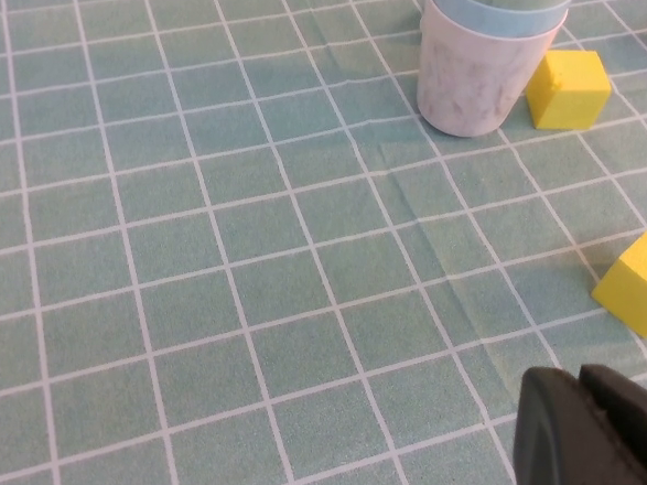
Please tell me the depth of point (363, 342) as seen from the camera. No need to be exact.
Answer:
~34 centimeters
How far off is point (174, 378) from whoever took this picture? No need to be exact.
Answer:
~32 centimeters
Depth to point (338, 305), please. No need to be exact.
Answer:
~35 centimeters
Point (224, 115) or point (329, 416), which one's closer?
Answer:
Point (329, 416)
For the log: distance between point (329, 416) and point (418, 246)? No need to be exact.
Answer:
~11 centimeters
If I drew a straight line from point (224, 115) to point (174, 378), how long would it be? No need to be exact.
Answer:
~18 centimeters
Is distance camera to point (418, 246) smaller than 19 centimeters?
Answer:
No
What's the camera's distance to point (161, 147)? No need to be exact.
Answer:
~40 centimeters
